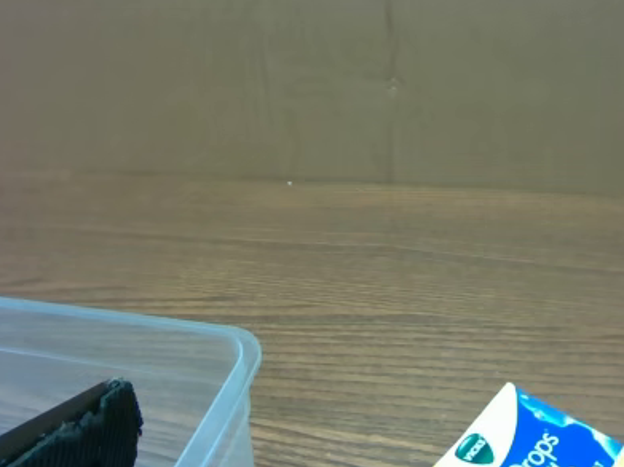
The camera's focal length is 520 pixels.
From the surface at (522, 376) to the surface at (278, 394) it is 163 millimetres.
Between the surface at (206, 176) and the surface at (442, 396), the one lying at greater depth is the surface at (206, 176).
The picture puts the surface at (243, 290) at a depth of 460 millimetres.
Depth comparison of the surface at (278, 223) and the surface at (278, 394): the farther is the surface at (278, 223).
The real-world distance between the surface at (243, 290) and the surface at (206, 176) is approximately 284 millimetres.
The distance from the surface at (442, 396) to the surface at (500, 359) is 54 millimetres.
